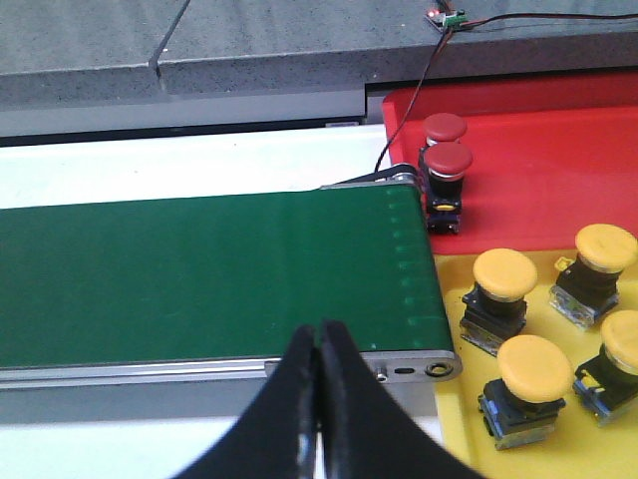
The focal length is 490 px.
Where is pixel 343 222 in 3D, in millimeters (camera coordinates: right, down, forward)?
(21, -4, 364)

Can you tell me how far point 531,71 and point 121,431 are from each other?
19.70 inches

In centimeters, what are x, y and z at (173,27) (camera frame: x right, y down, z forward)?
(-16.7, -23.6, 58.2)

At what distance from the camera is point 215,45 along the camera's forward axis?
1.763 feet

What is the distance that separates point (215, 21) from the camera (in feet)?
1.911

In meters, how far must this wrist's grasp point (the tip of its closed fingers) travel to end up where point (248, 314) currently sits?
0.202

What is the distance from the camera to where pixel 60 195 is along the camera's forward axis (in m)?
0.533

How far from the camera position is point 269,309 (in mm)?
314

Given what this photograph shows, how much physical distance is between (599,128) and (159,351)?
0.490m

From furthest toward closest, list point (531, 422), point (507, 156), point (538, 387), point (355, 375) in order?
point (507, 156) > point (531, 422) > point (538, 387) > point (355, 375)

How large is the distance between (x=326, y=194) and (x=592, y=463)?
24.6 centimetres

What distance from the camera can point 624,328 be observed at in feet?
0.898

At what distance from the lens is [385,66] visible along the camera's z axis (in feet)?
1.687

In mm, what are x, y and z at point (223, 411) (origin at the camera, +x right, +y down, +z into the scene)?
(-64, 127, 342)

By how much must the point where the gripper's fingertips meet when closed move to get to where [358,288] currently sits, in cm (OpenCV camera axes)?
(2.5, 0.8, 20.3)

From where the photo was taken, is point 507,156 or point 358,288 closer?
point 358,288

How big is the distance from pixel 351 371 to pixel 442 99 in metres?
0.510

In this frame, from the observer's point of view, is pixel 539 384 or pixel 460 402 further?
pixel 460 402

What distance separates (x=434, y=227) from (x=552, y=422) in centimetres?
18.5

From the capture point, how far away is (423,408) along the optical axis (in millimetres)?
331

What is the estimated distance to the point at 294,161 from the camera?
53.9cm

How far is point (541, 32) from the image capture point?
49.4 cm

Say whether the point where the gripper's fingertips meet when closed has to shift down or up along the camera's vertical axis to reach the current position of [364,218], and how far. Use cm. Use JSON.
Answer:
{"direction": "up", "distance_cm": 3.9}

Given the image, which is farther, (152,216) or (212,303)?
(152,216)

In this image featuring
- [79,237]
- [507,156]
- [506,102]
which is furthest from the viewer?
[506,102]

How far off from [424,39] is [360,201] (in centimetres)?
22.9

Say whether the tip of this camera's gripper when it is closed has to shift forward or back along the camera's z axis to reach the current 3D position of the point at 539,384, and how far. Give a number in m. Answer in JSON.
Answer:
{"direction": "forward", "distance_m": 0.137}
